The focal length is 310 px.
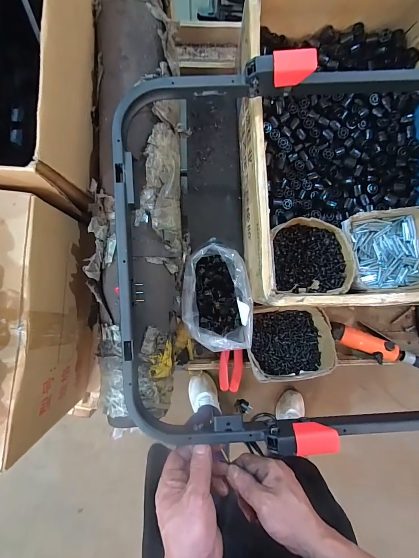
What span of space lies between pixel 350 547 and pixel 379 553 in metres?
1.88

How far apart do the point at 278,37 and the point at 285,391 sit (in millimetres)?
1191

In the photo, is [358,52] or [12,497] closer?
[358,52]

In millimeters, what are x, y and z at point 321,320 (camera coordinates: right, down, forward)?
(218, 80, 596)

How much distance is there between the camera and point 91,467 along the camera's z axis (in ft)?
4.55

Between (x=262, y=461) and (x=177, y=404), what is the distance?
36.52 inches

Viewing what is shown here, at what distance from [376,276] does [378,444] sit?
1519 millimetres

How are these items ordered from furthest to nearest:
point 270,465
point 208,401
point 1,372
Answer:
1. point 208,401
2. point 270,465
3. point 1,372

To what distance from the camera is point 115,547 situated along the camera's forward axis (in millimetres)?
1356

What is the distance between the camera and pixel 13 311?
1.226 ft

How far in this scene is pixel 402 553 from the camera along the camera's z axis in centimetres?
160.1

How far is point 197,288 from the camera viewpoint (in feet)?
1.92

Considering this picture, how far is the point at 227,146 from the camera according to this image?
64.6 cm

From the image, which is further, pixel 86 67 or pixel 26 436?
pixel 86 67

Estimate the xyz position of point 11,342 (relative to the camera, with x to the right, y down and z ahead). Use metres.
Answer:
(-0.244, 0.077, 0.375)

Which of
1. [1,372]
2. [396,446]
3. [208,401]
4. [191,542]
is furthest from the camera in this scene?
[396,446]

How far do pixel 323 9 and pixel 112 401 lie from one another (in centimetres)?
73.9

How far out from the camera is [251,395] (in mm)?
1343

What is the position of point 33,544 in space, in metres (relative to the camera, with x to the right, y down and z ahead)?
(-0.769, 1.161, 1.336)

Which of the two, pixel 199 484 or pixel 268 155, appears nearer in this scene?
pixel 199 484

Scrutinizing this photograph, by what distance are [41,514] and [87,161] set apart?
5.305 feet

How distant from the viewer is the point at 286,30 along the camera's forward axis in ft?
1.87

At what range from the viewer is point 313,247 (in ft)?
1.91
